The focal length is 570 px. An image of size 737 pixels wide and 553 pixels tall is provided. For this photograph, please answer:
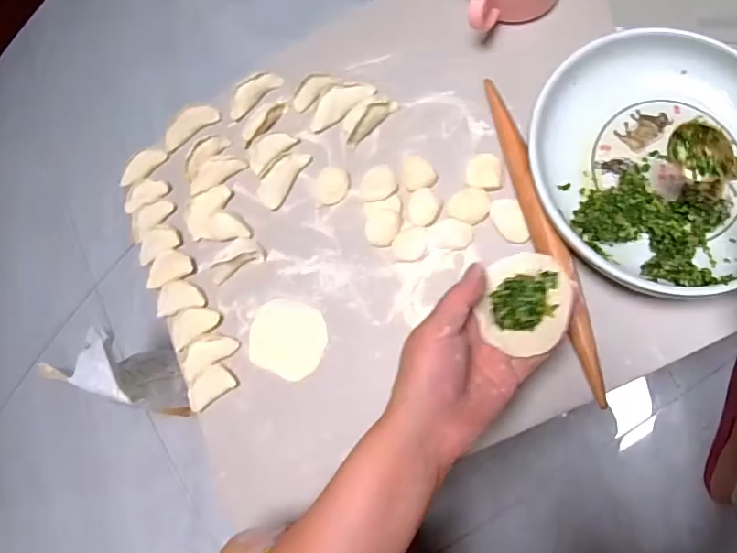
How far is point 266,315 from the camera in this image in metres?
0.559

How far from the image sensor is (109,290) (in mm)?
1115

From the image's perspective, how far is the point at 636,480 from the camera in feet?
2.265

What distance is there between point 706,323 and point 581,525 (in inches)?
17.29

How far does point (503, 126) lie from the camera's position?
494 millimetres

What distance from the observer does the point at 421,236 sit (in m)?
0.510

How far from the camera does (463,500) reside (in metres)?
0.762

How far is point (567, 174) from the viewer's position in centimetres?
47.0

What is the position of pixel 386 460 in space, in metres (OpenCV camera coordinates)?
(0.009, 0.108, 0.321)

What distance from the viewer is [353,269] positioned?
53.8cm

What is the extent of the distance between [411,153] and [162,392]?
1.579 ft

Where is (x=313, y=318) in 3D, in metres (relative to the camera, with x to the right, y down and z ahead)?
(-0.052, 0.039, 0.541)

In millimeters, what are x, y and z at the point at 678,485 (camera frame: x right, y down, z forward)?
(429, 281, 664)

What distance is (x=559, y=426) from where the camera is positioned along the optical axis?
2.460 feet

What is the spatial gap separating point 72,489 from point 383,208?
97.4cm
